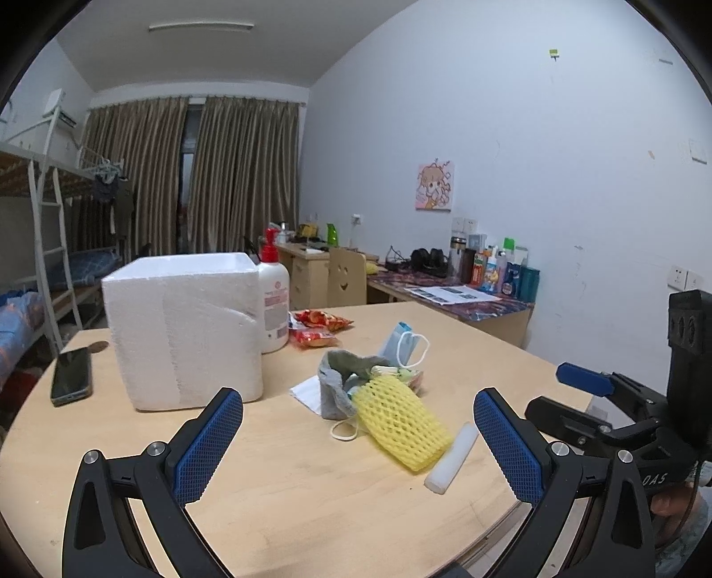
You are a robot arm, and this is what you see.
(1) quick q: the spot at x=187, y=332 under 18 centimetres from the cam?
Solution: nope
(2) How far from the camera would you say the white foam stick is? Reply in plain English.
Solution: Depth: 23.0 centimetres.
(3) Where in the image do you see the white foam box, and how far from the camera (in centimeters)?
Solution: x=185, y=327, 23.9 centimetres
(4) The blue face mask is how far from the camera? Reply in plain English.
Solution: 35.4 centimetres from the camera.
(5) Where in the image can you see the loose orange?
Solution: The camera can't see the loose orange from here.
